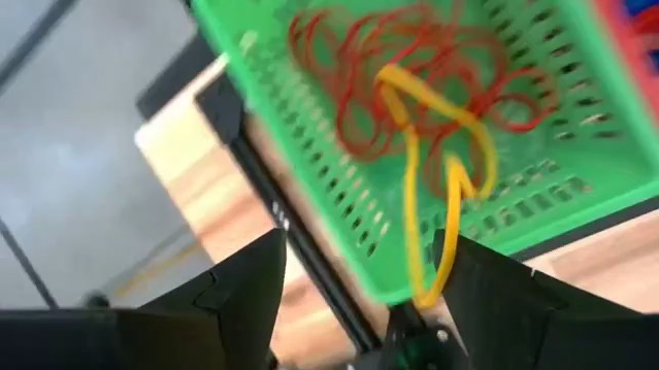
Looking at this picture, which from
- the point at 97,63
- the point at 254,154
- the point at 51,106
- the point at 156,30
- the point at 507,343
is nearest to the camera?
the point at 507,343

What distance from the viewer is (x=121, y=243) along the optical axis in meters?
1.557

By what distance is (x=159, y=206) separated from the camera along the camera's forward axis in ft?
4.761

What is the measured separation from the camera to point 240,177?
0.362m

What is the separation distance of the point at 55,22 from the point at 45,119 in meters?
0.435

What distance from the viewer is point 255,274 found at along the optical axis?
7.7cm

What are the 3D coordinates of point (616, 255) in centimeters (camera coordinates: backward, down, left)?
(-28.4, 6.1, -24.8)

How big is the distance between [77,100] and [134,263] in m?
0.774

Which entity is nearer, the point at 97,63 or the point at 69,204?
the point at 97,63

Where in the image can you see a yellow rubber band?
[437,196]

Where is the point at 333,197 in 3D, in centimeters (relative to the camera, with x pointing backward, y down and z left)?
(-14.8, 0.6, -0.2)

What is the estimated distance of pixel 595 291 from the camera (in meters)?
0.294

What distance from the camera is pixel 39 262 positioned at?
175.5cm

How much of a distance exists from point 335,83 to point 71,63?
1.758 metres

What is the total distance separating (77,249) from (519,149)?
2034mm

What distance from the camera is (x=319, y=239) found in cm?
34.7

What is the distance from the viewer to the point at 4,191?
1733 millimetres

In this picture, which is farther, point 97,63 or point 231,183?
point 97,63
